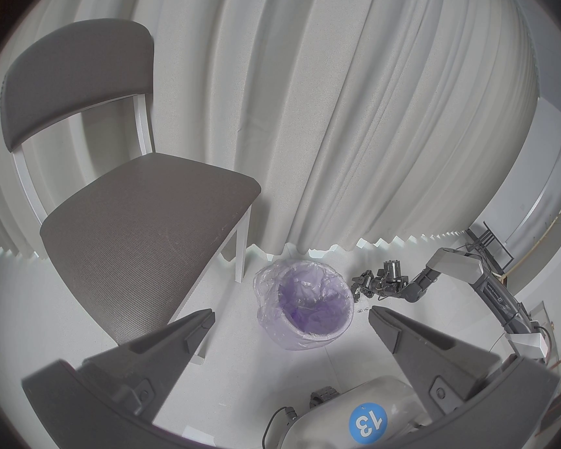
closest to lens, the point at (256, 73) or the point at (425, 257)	The point at (256, 73).
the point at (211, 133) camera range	44.5 centimetres.
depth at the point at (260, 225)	70.3 centimetres.
